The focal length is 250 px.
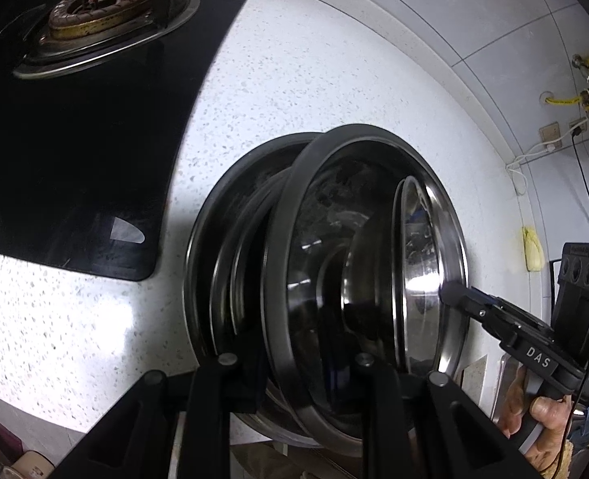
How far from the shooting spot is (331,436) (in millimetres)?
83

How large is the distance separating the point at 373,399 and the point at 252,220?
9.6 cm

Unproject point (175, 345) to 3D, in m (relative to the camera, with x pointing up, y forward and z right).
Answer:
(-0.056, 0.113, -0.063)

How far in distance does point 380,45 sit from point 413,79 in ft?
0.277

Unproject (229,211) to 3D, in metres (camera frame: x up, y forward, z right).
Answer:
(0.014, 0.123, -0.033)

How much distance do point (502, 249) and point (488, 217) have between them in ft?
0.311

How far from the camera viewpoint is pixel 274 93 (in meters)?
0.179

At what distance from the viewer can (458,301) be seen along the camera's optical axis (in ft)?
0.491

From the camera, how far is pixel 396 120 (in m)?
0.259

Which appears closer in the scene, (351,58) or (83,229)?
(83,229)

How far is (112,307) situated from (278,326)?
0.307ft

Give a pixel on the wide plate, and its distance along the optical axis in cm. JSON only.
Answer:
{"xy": [284, 257], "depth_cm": 8.1}

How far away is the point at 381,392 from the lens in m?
0.058

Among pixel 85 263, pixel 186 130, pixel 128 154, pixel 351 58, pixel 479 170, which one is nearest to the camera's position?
pixel 85 263

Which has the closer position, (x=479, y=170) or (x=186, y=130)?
(x=186, y=130)

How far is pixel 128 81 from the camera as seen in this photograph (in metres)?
0.118

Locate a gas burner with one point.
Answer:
(96, 10)

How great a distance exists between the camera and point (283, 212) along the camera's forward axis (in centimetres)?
8.6

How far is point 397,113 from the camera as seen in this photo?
26.6 centimetres

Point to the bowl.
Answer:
[413,266]
